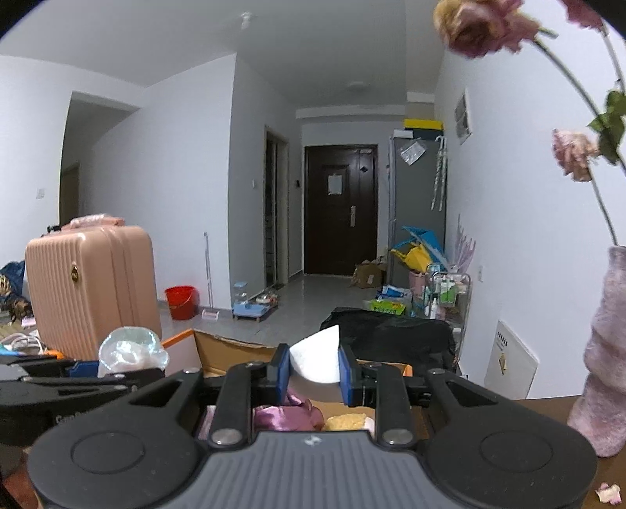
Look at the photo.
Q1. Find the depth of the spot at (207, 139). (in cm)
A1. ~244.0 cm.

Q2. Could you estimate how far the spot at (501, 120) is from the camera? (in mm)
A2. ~974 mm.

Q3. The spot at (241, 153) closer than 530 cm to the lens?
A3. Yes.

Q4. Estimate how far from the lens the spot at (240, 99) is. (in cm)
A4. ~245.8 cm.

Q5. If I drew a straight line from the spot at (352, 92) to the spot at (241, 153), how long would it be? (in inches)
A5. ~74.8 in.

